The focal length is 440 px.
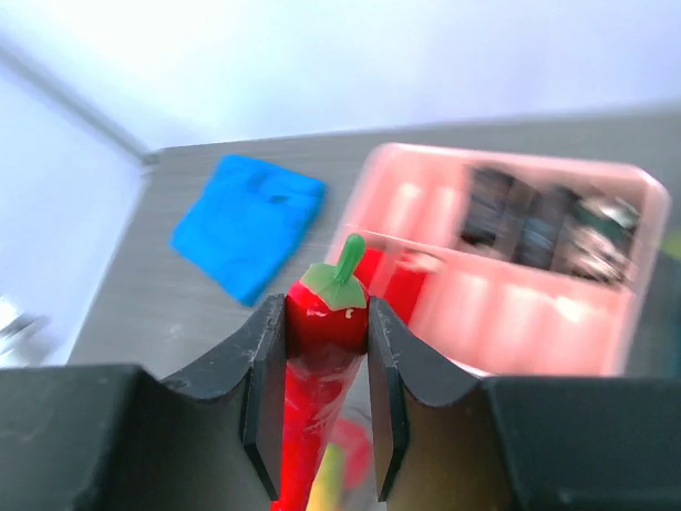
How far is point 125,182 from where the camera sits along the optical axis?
927mm

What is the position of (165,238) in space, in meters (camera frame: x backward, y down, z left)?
(-0.822, -0.032, 0.333)

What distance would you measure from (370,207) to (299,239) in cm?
15.7

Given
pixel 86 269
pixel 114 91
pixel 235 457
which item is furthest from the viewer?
pixel 86 269

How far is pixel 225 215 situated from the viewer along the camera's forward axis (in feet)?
2.451

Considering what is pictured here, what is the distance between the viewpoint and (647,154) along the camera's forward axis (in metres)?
0.508

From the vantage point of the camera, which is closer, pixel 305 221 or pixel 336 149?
pixel 305 221

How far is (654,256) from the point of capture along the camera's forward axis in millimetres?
454

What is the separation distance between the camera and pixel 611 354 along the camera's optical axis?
1.380 ft

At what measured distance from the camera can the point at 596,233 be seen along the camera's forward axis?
0.428 metres

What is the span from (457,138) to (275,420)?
23.86 inches

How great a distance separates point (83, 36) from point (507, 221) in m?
0.687

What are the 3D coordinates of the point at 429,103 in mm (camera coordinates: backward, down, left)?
(-604, -211, -123)

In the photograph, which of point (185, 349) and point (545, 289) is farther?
point (185, 349)

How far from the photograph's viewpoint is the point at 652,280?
45.3 cm

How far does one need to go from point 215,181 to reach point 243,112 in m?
0.135

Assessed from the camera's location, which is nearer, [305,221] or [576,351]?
[576,351]

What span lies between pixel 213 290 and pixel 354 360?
1.993 feet

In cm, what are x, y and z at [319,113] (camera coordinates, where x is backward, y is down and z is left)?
(-69.0, -22.5, 3.4)

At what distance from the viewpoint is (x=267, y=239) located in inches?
26.91

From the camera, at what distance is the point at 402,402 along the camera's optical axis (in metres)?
0.067

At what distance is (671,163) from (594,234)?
0.166 meters

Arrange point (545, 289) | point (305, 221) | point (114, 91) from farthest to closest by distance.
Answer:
point (114, 91) → point (305, 221) → point (545, 289)
